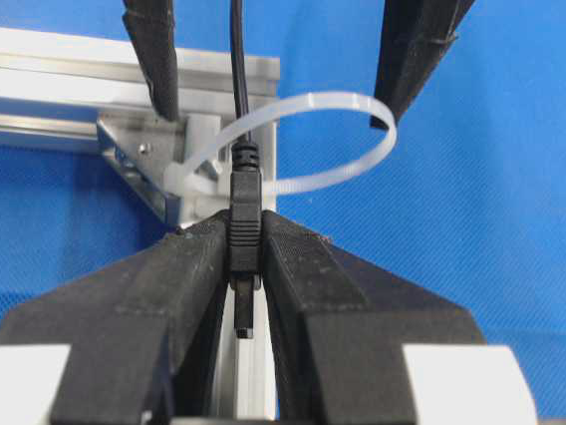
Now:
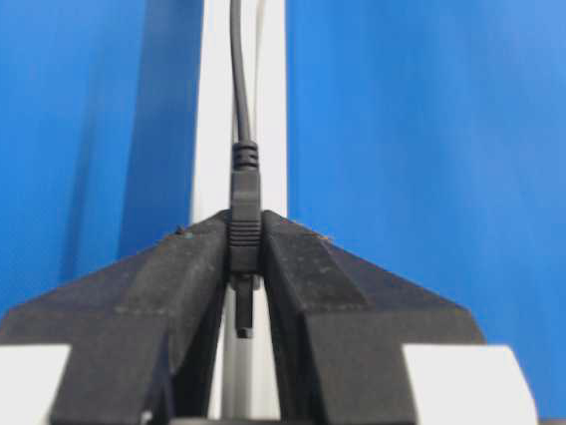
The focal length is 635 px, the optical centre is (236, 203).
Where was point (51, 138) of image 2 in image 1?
out of view
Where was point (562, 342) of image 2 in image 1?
out of view
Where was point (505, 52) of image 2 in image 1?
out of view
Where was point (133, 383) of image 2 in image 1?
on the gripper
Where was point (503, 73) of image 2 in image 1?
out of view
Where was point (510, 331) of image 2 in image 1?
out of view
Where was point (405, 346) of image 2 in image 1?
on the gripper
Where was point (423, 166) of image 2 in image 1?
out of view
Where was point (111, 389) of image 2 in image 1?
on the gripper
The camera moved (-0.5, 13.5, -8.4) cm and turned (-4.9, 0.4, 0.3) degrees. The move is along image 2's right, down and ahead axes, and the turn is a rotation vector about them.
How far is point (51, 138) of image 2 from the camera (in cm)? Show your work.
Same point in image 1: out of view, so can't triangulate
Depth by eye: about 22.6 cm
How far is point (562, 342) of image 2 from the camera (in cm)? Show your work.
Same point in image 1: out of view, so can't triangulate
Depth by eye: about 21.9 cm
